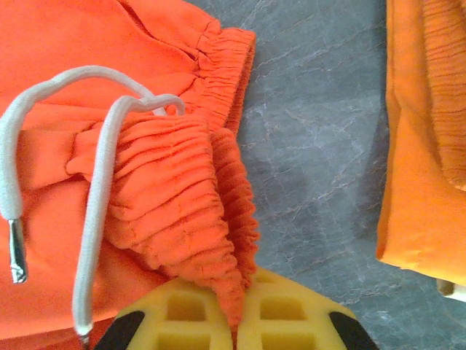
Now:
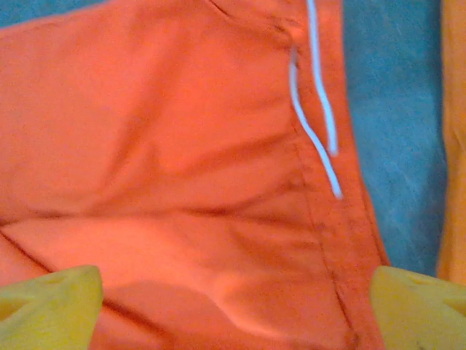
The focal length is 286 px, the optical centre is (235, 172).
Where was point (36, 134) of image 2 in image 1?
out of view
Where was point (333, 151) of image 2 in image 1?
moved
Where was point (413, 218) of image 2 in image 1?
[358, 181]
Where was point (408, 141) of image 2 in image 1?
[355, 106]
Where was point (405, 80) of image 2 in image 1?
[354, 47]
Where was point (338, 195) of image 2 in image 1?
moved
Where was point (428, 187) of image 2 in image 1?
[372, 151]
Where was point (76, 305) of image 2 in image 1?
on the gripper
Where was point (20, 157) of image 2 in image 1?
out of view
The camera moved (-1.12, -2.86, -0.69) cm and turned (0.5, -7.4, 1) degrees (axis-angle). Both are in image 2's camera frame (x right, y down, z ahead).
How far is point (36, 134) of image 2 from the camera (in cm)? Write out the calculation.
In image 1: out of view, so can't triangulate
Depth ~ 34.3 cm
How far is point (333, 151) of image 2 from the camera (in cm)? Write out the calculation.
In image 1: it moved, so can't triangulate
Depth ~ 22.5 cm
